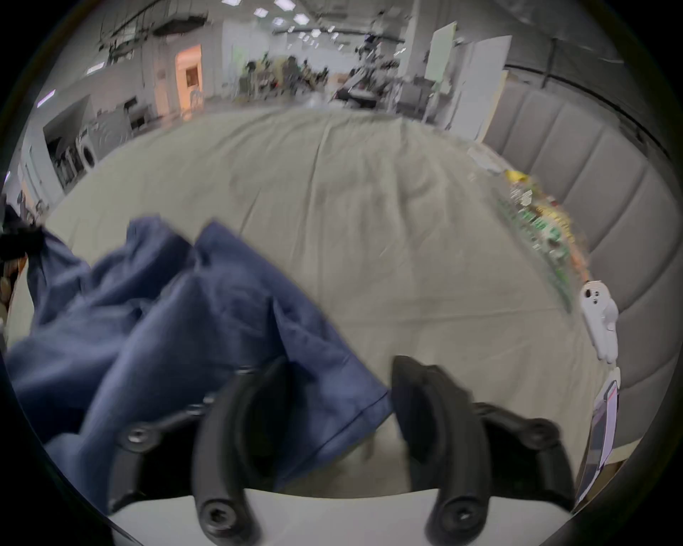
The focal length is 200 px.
1. how far is point [474, 126] from point [346, 214] in real life
approx 2630 mm
2. Can you see whether point [430, 172] or point [474, 126] is farther from the camera?
That's point [474, 126].
3. farther from camera: point [346, 214] or point [344, 268]?
That would be point [346, 214].
4. What depth would a depth sensor at the camera report for point [481, 325]?
Depth: 130 mm.
5. Estimate the real-world distance between point [481, 325] and point [443, 205].
My estimate is 143 mm.
6. camera to point [443, 205] distance pls
209 mm or so.
